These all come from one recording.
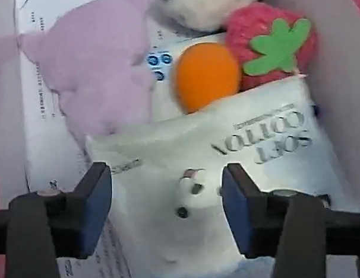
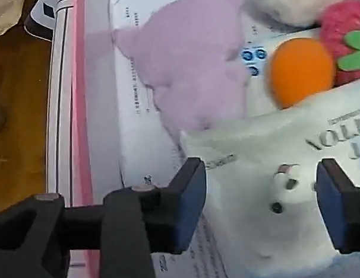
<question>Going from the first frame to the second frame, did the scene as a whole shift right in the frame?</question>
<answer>yes</answer>
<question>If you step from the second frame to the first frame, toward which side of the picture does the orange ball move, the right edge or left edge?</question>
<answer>left edge</answer>
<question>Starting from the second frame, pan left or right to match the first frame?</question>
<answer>right</answer>
